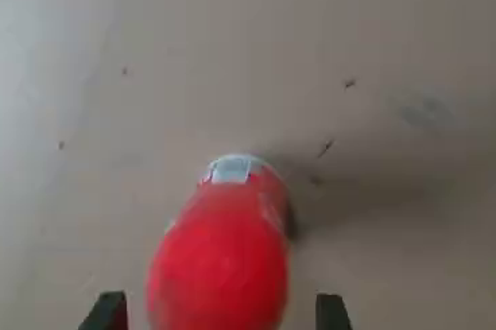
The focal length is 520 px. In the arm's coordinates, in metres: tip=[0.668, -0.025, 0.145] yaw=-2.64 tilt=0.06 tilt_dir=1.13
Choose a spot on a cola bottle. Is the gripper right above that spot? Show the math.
Cola bottle: pixel (220, 264)
Going straight down, the gripper lands at: (224, 312)
Gap right in the image ~ -0.002 m
Gap up in the image ~ 0.011 m
Image right, in the arm's axes = (cos(yaw), sin(yaw)) = (cos(-2.64), sin(-2.64)) = (-0.877, -0.481)
Image up, in the arm's axes = (-sin(yaw), cos(yaw)) = (0.481, -0.877)
Move = gap right * image right + gap up * image up = -0.002 * (-0.877, -0.481) + 0.011 * (0.481, -0.877) = (0.007, -0.009) m
Goal = tip + move = (0.668, -0.025) + (0.007, -0.009) = (0.675, -0.034) m
Length of the move = sqrt(0.007**2 + (-0.009)**2) = 0.011 m
Lined up (within 0.02 m)? 0.011 < 0.02, so yes
